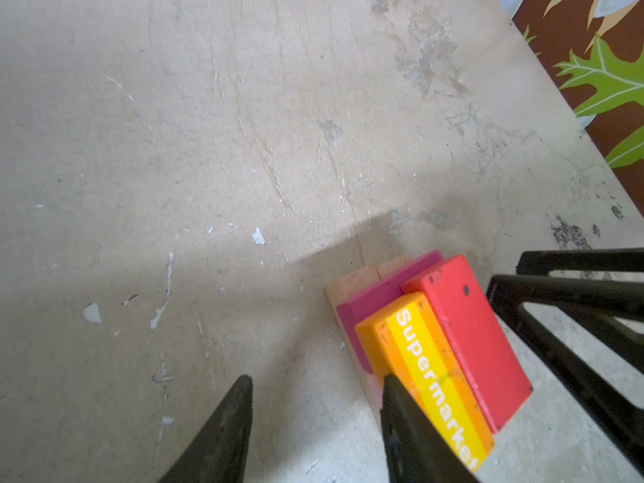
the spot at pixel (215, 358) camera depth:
11.5 centimeters
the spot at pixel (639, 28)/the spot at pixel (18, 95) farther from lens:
the spot at pixel (639, 28)
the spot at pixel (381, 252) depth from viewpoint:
16.3 centimeters
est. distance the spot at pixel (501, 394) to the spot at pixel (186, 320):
13.2 centimeters
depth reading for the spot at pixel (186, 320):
11.5 centimeters
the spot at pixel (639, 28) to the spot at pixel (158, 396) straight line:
56.7 centimeters
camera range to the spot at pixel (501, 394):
10.9 centimeters
